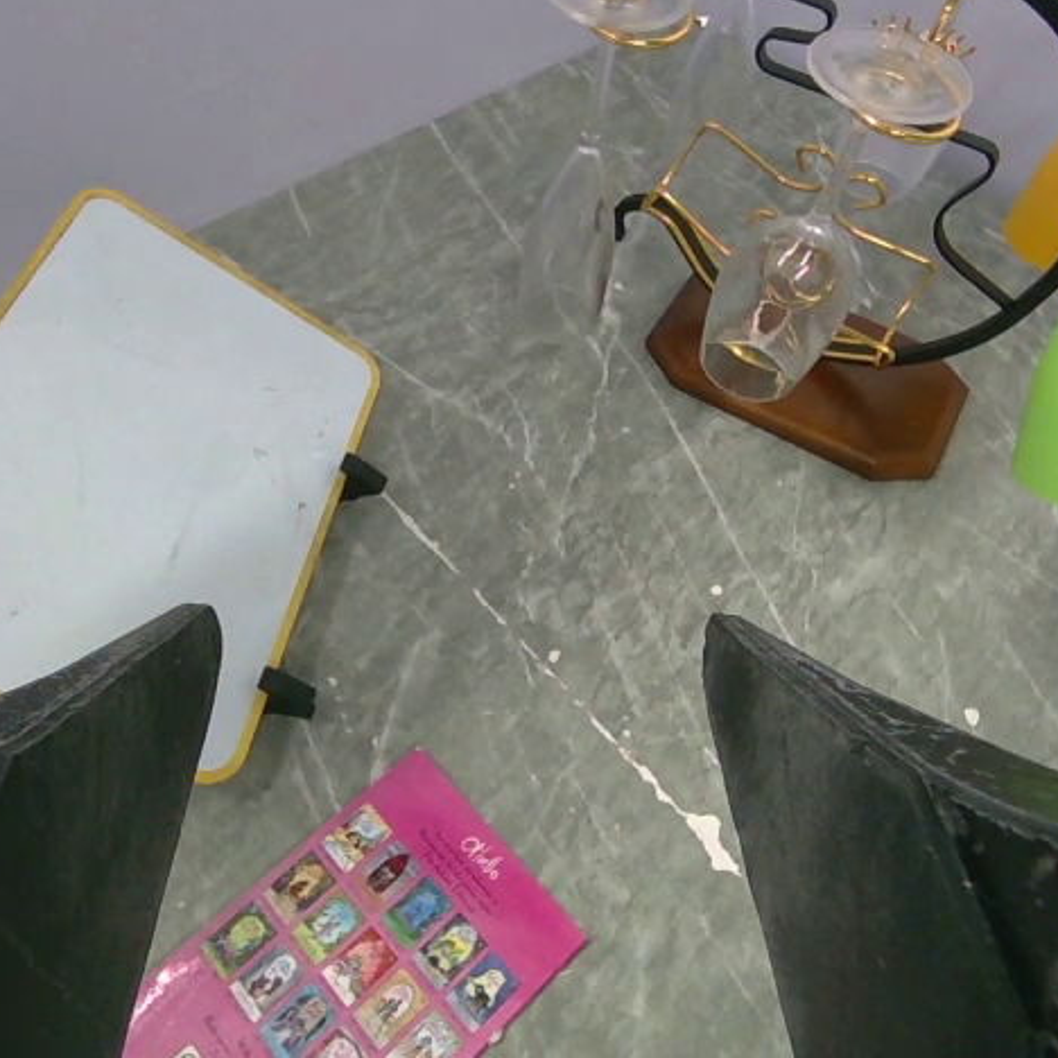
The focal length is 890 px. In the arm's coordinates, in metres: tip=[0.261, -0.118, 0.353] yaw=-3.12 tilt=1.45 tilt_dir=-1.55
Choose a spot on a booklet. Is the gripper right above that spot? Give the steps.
Booklet: at (403, 934)
Spot straight below the gripper: (458, 938)
Gap right in the picture ≈ -0.028 m
Gap up in the picture ≈ 0.001 m
Picture right, in the arm's axes = (cos(yaw), sin(yaw)) = (cos(-3.12), sin(-3.12)) = (-1.000, -0.022)
Picture up, in the arm's axes = (-sin(yaw), cos(yaw)) = (0.022, -1.000)
Move = gap right · picture right + gap up · picture up = -0.028 · (-1.000, -0.022) + 0.001 · (0.022, -1.000) = (0.028, 0.000) m
New position = tip + move = (0.261, -0.118) + (0.028, 0.000) = (0.289, -0.118) m
Length of the move = √(0.028² + 0.000²) = 0.028 m
Lined up (within 0.02 m)? 0.028 ≥ 0.02, so no
